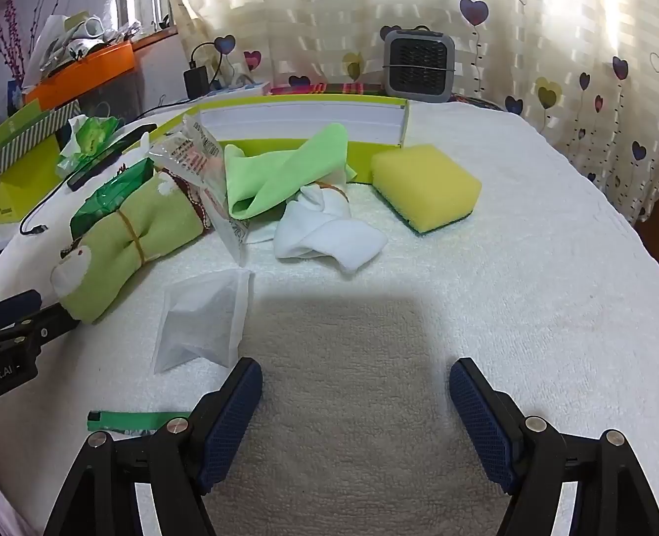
### Measure the open lime box at 306,118 to the light green cloth at 282,175, straight line.
A: 0.07 m
B: 0.13 m
C: 0.21 m
D: 0.35 m
C

### The white sachet at 202,318 closer than 0.18 m to the lens?
A: No
B: Yes
B

### Can you tell how far the white towel at 529,299 is from the camera?
A: 0.07 m
B: 0.26 m
C: 0.14 m
D: 0.04 m
C

